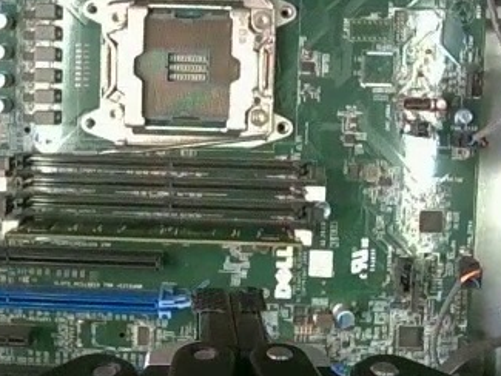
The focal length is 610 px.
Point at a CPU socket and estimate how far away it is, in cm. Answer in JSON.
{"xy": [187, 59], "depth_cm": 29.5}
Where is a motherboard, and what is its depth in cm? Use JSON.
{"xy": [162, 105], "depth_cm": 29.7}
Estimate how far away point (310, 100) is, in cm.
29.7
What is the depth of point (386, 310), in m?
0.30
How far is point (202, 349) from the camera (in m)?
0.11
